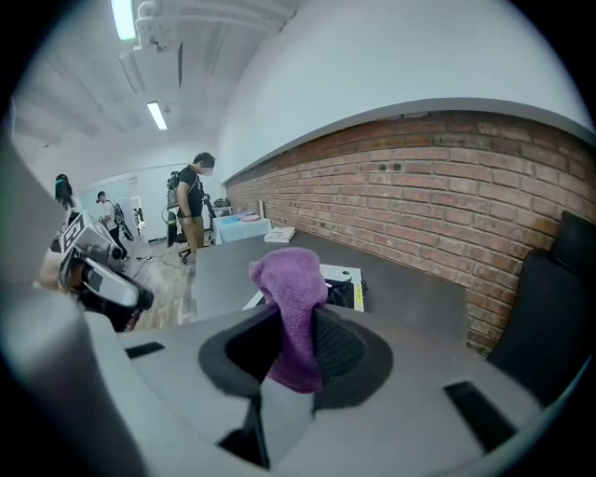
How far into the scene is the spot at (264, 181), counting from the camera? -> roughly 164.8 cm
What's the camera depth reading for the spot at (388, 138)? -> roughly 50.5 cm
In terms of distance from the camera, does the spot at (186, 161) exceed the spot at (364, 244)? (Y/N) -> Y
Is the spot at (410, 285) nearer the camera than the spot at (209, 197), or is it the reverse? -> the spot at (410, 285)
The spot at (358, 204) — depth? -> roughly 72.4 cm
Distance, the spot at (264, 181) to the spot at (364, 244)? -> roughly 139.8 cm
